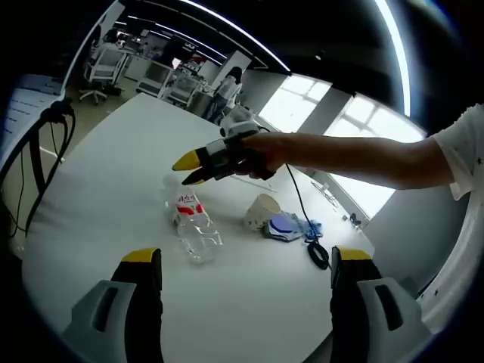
The camera sees the tipped paper cup at a depth of 0.353 m.
For the tipped paper cup, the width is 0.051 m.
The real-world length of the tipped paper cup comes to approximately 0.095 m.
